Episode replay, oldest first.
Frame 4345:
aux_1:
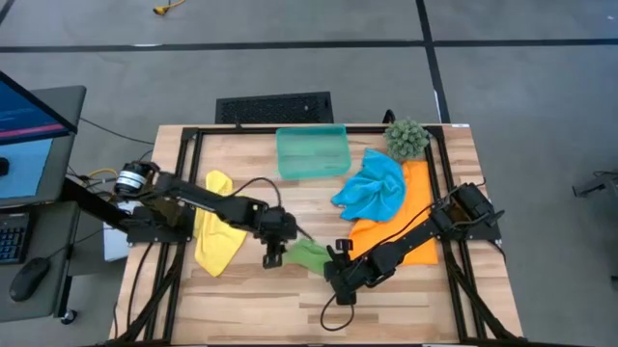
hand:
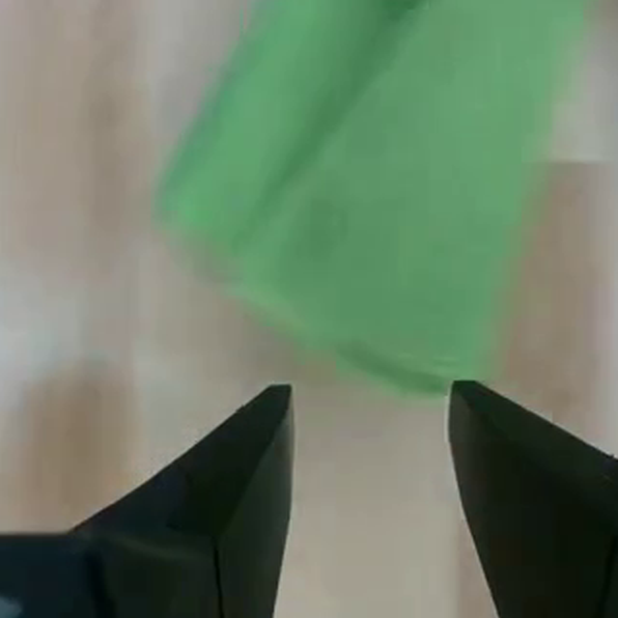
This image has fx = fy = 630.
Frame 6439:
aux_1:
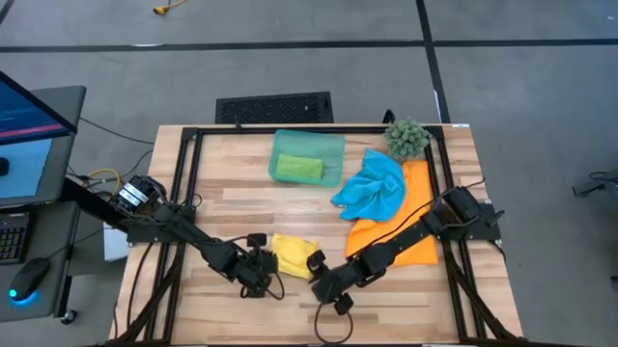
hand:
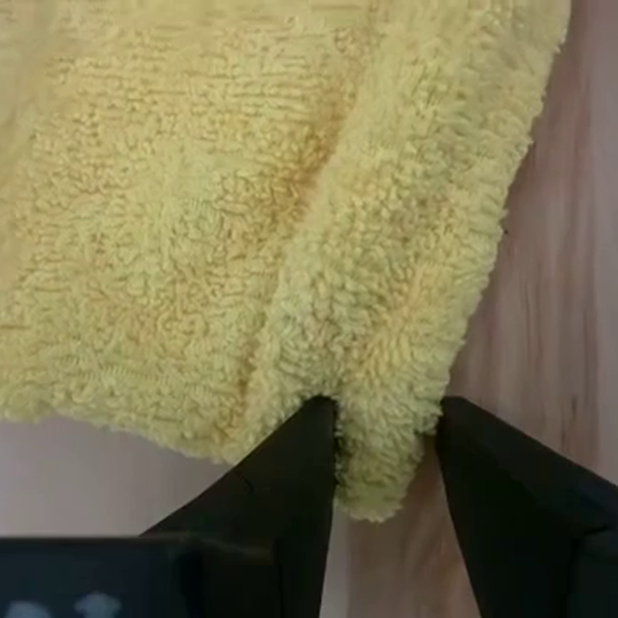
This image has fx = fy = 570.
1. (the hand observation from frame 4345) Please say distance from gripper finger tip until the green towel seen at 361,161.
8.2 centimetres.
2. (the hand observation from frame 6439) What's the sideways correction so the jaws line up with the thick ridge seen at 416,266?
0.5 centimetres to the right.
